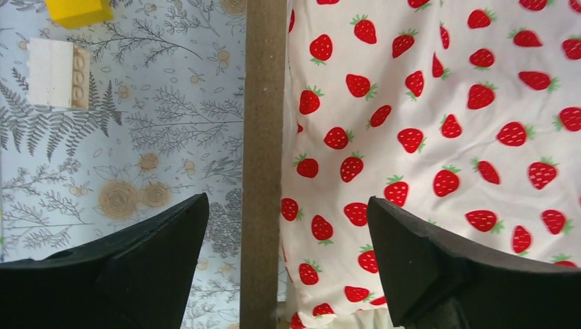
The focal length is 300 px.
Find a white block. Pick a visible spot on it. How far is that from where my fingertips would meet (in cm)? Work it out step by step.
Where the fingertips would meet: at (287, 204), depth ≈ 14.9 cm
White block: at (59, 61), depth ≈ 28.5 cm
Forward = object depth - fingertip depth = 28.5 - 14.9 = 13.6 cm
Right of the fingertips ≈ -22.6 cm
Down from the fingertips ≈ -12.3 cm
Total distance = √(forward² + right² + down²) = √(13.6² + (-22.6)² + (-12.3)²) = 29.1 cm
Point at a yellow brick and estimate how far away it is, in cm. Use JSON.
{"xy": [73, 13], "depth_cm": 28.8}
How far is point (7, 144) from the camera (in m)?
0.313
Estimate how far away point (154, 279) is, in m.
0.094
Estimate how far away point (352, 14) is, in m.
0.194
